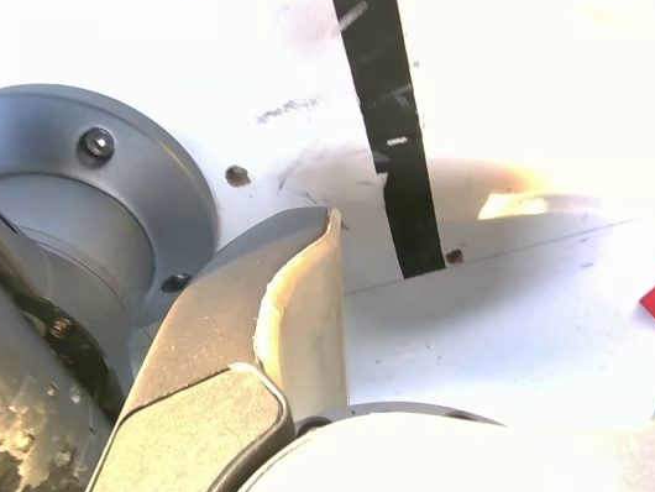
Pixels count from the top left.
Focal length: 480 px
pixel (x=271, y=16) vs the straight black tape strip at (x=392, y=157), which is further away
Of pixel (x=271, y=16) and the straight black tape strip at (x=392, y=157), the camera is farther from the straight black tape strip at (x=392, y=157).
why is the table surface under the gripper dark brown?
It isn't dark brown, the surface is white with some scuffs and small holes.
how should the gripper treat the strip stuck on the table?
leave it alone, don't scrape it
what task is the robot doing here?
unclear, no object is being held
